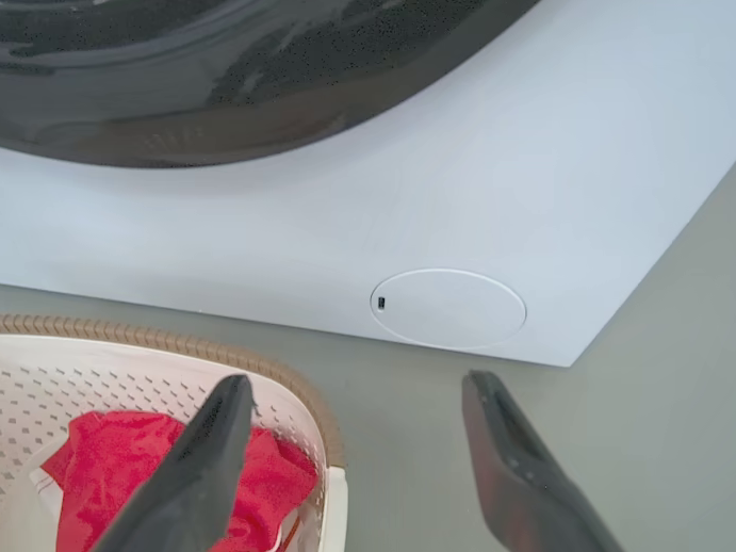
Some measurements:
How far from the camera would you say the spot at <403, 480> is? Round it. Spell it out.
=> Thirty-eight centimetres
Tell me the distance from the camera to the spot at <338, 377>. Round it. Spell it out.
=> Forty-two centimetres
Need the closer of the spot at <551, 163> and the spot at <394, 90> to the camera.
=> The spot at <394, 90>
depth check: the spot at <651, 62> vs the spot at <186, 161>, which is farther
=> The spot at <186, 161>
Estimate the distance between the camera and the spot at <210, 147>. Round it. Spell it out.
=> Twenty-four centimetres
